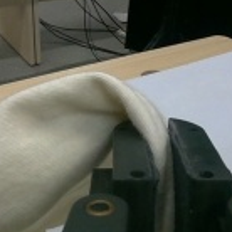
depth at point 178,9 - 4.9 ft
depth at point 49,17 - 7.7 ft
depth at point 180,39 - 5.2 ft
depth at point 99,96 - 0.4 ft
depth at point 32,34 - 6.0 ft
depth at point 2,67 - 6.2 ft
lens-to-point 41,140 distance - 0.4 ft
